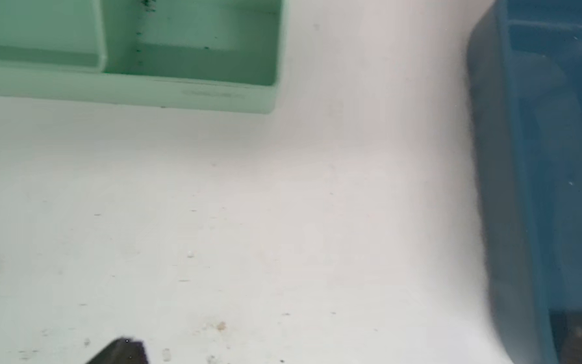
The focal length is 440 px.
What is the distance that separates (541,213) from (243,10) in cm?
22.6

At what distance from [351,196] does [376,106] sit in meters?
0.056

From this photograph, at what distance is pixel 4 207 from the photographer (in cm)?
24.9

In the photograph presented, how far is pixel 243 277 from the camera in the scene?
0.253m

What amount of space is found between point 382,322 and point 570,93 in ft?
0.650

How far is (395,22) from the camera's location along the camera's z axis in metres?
0.281

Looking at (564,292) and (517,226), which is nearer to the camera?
(517,226)

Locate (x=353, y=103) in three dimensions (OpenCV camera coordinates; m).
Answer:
(0.041, -0.047, 0.271)

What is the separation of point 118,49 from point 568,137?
0.285m

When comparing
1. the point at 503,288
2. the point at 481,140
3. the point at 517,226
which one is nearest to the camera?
the point at 517,226

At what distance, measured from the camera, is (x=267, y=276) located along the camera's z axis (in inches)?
10.02

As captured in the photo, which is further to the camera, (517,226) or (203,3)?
(203,3)

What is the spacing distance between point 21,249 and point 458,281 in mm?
234

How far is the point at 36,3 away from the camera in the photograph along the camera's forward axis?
0.771 ft

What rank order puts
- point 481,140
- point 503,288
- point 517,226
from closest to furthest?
point 517,226 → point 503,288 → point 481,140

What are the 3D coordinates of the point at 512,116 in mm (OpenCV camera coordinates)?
(116, -32, 212)

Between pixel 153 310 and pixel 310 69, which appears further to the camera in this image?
pixel 310 69

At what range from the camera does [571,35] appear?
287 mm

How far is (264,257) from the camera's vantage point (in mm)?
255

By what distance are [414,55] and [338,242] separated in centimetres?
12.6

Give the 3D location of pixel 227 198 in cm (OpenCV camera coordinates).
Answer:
(-3.3, 0.7, 25.8)

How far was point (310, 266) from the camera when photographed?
25.7 centimetres

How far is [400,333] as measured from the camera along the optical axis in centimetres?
25.6
